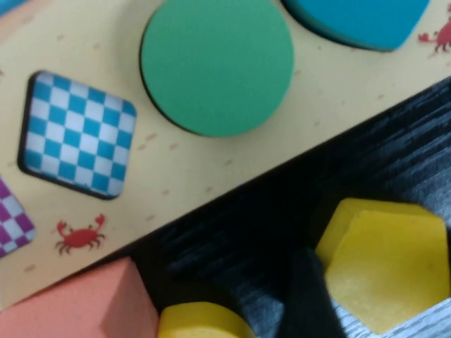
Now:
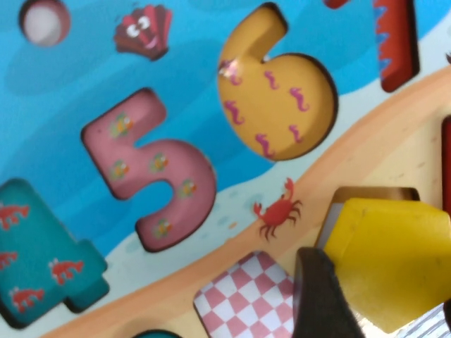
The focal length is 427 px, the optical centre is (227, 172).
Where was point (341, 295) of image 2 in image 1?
on the gripper
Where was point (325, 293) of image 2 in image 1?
on the gripper
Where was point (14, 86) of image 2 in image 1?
out of view
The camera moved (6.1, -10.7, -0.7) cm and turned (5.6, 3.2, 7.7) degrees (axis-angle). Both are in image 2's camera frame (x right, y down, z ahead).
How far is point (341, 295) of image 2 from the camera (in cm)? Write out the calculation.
Same point in image 1: it moves with the camera, so can't triangulate
Estimated depth ≈ 8.6 cm
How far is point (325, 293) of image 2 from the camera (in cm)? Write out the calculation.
Same point in image 1: it moves with the camera, so can't triangulate
Estimated depth ≈ 8.8 cm
